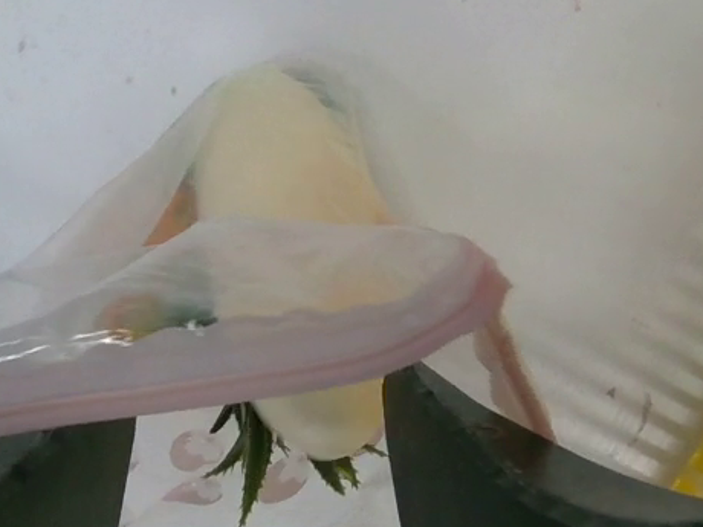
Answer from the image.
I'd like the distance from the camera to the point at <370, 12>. 39.5 centimetres
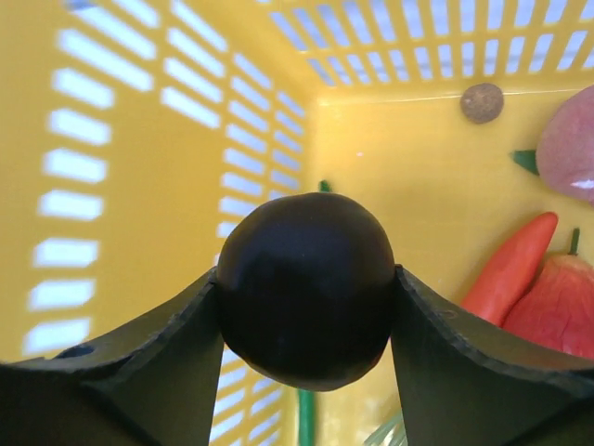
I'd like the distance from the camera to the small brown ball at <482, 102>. 25.8 centimetres
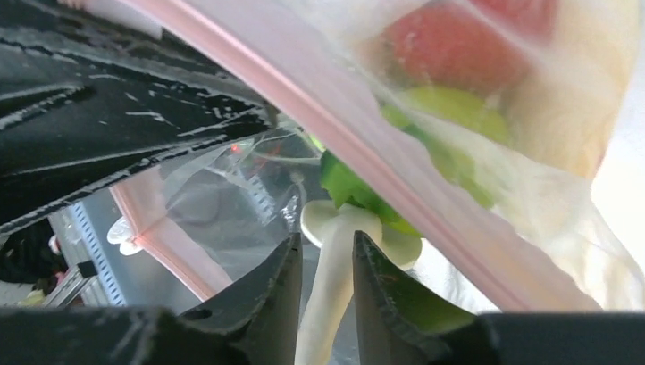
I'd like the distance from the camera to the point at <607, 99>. 27.9 centimetres
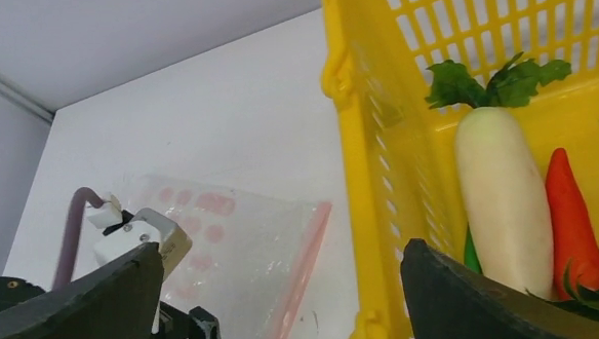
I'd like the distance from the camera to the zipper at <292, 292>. 49.3 centimetres
